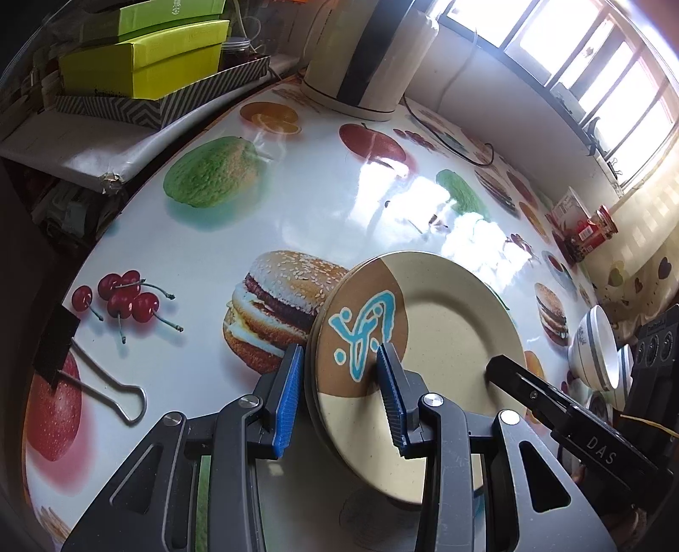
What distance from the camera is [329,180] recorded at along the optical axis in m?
0.210

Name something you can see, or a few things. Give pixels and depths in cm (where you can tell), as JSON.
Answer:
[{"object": "striped tray", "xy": [185, 100], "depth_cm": 18.9}, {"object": "fruit-print table", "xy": [296, 204], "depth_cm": 18.6}, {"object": "red jar", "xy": [594, 229]}, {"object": "binder clip", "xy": [85, 361]}]

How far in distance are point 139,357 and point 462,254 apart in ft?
0.862

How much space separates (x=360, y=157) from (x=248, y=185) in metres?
0.123

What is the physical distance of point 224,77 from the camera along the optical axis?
8.70 inches

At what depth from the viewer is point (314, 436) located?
0.120 metres

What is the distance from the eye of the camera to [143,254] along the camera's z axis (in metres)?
0.131

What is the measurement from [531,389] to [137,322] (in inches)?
9.02

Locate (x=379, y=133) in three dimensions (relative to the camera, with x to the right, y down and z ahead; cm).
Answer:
(5.2, -18.9, 28.5)

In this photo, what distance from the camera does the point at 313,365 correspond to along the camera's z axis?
0.352 ft

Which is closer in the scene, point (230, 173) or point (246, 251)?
point (246, 251)

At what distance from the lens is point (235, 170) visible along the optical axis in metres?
0.182

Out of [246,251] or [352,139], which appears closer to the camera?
[246,251]

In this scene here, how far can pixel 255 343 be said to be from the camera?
13.4 centimetres

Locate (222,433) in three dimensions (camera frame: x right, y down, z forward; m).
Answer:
(-0.033, 0.042, 0.060)

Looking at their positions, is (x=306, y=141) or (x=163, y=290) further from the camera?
(x=306, y=141)

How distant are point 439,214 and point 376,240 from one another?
95 mm

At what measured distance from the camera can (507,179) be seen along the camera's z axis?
408mm
